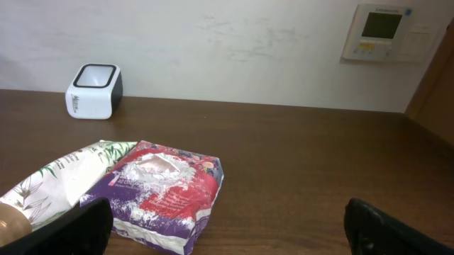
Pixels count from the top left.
To line up with the white Pantene tube at (45, 195), the gripper must shift left.
In the pointing direction, the distance still to close between the jaws and the white Pantene tube at (45, 195) is 12.7 centimeters.
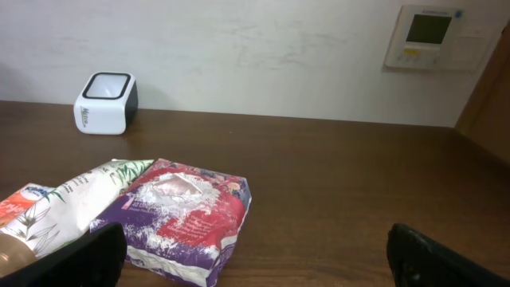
To line up with the orange packet at (33, 191), the gripper must shift left.
In the pointing direction, the distance still to close between the jaws and the orange packet at (33, 191) is 18.3 centimeters.
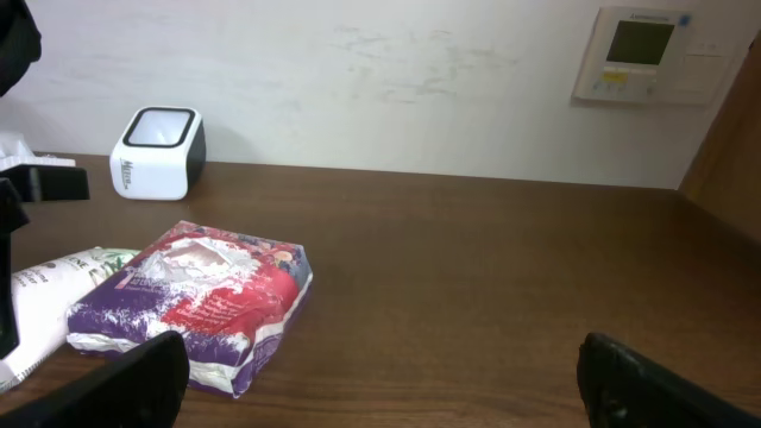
To line up with the white Pantene tube at (49, 285), the gripper must shift left.
In the pointing direction, the distance still to close between the jaws and the white Pantene tube at (49, 285) is 14.6 centimeters.
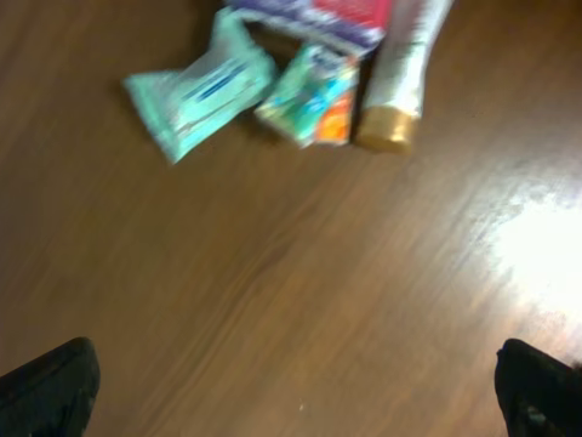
To line up with the green packet at (188, 101), the gripper must shift left.
In the pointing direction, the distance still to close between the jaws and the green packet at (188, 101) is 27.0 centimeters.
